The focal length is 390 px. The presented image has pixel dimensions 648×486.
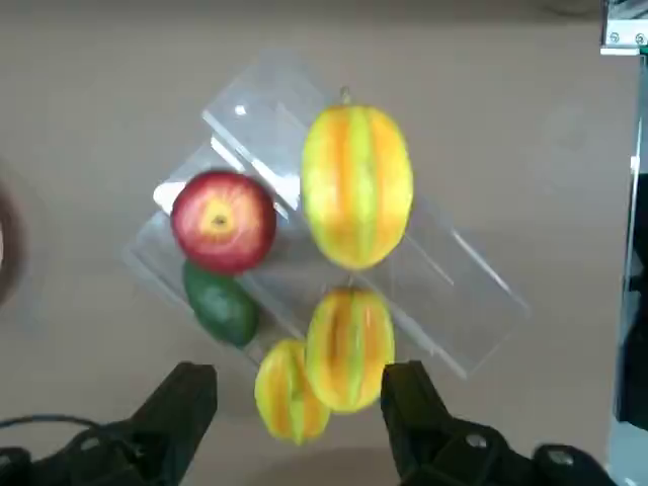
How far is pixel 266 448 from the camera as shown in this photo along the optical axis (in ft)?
1.514

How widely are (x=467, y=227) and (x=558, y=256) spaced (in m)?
0.120

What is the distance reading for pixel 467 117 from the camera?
0.436 meters

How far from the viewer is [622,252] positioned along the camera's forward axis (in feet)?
1.538

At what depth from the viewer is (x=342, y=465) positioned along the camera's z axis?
0.471 metres

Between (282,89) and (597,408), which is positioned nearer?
(282,89)

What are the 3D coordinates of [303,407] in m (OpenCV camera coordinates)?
(-0.022, 0.149, 0.363)

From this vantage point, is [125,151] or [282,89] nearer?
[282,89]

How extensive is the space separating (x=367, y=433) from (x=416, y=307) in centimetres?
16.5

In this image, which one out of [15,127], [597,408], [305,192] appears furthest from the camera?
[597,408]

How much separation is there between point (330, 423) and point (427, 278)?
8.14 inches

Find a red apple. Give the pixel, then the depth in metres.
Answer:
(225,221), 0.276 metres

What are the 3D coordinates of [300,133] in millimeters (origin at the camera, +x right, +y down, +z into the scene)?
(-20, -84, 288)

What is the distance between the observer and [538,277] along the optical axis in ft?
1.521

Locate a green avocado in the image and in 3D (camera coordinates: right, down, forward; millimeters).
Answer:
[221,304], at (-96, 52, 356)

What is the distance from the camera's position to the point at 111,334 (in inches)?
17.04

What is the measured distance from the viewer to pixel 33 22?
0.392 m

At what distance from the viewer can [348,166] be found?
23.0cm

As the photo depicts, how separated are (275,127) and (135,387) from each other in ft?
1.128

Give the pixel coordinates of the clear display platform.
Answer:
(456, 282)
